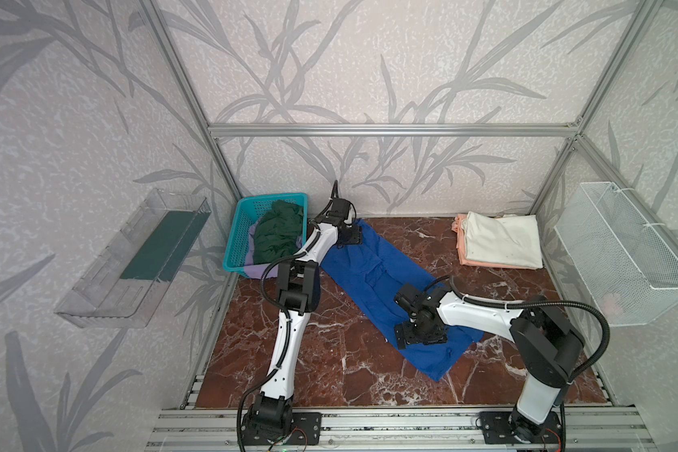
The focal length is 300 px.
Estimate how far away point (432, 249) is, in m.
1.135
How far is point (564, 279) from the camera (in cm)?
108.8
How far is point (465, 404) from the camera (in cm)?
79.3
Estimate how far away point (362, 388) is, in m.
0.818
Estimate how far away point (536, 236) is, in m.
1.103
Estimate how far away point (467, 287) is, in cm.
102.9
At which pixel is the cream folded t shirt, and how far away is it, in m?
(510, 241), 1.099 m
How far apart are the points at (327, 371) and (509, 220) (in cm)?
85.8
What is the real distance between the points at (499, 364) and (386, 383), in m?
0.332
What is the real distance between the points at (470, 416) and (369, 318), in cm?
38.1
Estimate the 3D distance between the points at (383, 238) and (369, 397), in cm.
56.7
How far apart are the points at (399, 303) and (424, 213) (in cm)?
61.6
